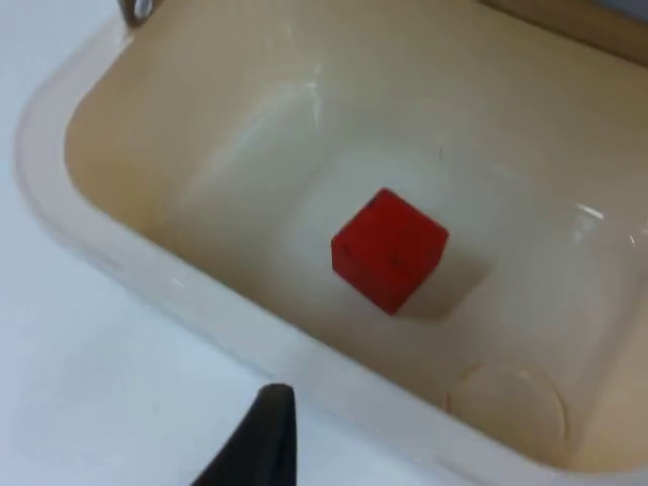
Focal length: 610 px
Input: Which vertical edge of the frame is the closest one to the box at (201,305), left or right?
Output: left
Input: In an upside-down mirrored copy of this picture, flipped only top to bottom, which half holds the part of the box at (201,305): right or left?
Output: left
